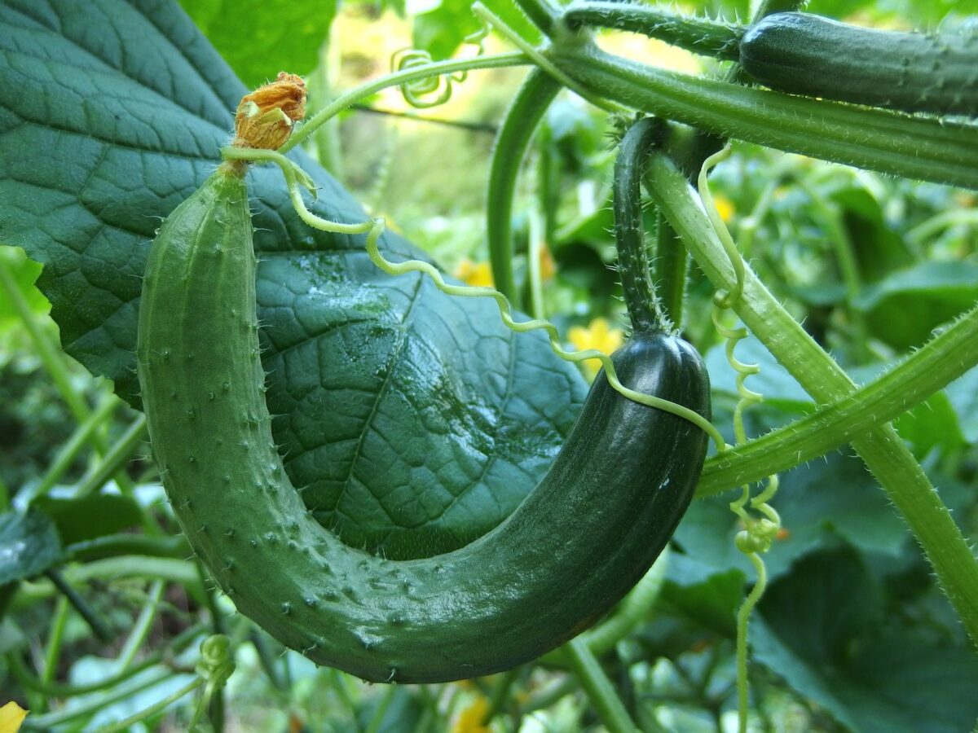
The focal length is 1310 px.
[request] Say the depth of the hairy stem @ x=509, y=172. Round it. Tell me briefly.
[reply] The hairy stem @ x=509, y=172 appears at a camera distance of 18 in.
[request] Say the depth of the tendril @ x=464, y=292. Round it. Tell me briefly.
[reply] The tendril @ x=464, y=292 appears at a camera distance of 15 in.
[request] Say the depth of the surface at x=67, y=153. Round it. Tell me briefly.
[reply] The surface at x=67, y=153 appears at a camera distance of 15 in.
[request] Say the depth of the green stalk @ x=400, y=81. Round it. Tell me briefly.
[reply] The green stalk @ x=400, y=81 appears at a camera distance of 16 in.
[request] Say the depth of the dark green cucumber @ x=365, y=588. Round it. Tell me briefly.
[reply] The dark green cucumber @ x=365, y=588 appears at a camera distance of 14 in.
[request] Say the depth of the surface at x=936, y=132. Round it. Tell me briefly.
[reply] The surface at x=936, y=132 appears at a camera distance of 13 in.
